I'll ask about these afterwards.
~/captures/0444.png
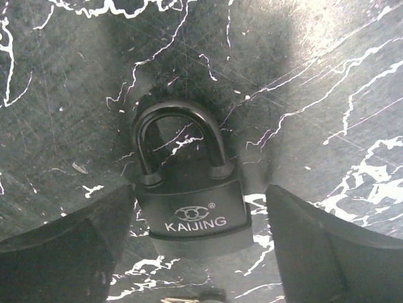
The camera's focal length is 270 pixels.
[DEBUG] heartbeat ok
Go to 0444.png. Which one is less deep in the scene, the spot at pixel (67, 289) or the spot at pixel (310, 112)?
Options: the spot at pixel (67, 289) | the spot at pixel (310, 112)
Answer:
the spot at pixel (67, 289)
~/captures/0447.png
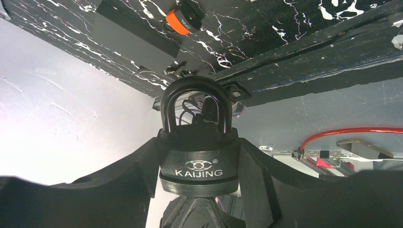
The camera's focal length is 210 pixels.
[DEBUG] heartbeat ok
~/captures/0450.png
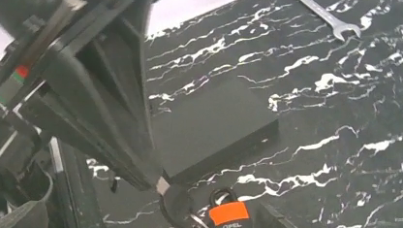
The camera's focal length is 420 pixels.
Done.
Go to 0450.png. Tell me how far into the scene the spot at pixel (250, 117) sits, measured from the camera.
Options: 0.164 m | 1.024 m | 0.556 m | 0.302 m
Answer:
0.556 m
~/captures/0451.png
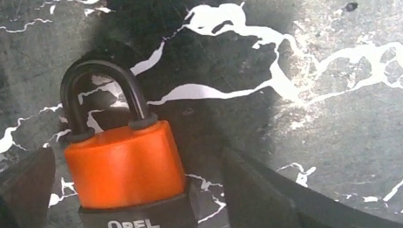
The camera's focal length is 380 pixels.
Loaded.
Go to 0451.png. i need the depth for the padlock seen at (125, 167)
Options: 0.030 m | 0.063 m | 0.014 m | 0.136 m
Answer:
0.136 m
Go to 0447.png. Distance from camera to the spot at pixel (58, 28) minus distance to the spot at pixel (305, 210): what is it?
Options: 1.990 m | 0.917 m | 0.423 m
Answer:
0.423 m
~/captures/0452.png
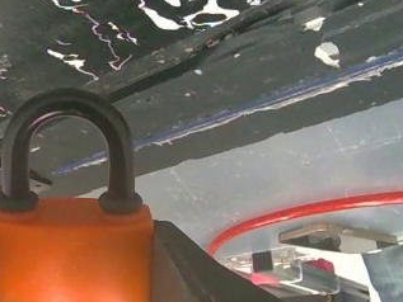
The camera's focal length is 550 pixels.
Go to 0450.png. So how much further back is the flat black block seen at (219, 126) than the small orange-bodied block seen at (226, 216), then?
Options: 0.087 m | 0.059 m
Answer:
0.087 m
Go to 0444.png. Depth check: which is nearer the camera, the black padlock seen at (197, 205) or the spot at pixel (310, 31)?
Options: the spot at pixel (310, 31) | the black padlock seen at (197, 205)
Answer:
the spot at pixel (310, 31)
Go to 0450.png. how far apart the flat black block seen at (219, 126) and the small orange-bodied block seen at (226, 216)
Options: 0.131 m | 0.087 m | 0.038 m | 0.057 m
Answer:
0.131 m
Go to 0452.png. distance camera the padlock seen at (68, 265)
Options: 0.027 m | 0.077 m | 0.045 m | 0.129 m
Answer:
0.129 m
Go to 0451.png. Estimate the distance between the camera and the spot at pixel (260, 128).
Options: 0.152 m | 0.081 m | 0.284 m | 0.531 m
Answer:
0.152 m
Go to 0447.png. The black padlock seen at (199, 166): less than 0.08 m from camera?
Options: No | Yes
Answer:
No
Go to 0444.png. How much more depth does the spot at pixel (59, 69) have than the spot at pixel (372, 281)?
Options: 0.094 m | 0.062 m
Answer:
0.062 m
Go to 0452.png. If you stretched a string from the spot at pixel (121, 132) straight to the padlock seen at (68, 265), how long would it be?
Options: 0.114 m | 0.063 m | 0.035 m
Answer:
0.035 m
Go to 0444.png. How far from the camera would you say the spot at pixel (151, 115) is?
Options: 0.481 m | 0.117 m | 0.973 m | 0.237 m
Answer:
0.117 m
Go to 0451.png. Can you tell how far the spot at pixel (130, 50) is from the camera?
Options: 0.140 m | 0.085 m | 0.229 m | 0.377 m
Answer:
0.140 m
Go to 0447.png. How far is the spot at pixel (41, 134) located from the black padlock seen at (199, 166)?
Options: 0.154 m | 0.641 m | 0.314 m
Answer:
0.641 m
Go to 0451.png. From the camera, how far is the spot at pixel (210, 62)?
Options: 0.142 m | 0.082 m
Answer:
0.142 m
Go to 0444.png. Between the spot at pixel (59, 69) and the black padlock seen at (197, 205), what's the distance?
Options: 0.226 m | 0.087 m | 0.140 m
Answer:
0.087 m
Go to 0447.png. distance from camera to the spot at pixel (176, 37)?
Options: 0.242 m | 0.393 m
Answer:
0.393 m
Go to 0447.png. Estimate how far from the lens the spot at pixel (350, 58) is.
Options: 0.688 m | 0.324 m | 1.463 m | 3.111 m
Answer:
0.324 m
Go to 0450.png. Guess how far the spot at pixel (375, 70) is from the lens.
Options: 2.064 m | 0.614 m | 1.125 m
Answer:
0.614 m
